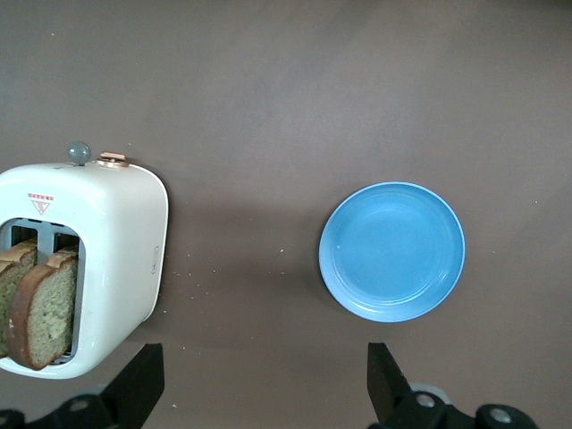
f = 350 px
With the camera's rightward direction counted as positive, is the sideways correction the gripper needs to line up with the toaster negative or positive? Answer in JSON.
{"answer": "negative"}
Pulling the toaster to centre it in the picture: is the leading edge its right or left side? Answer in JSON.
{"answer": "right"}
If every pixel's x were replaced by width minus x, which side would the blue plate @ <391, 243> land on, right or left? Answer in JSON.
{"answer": "left"}
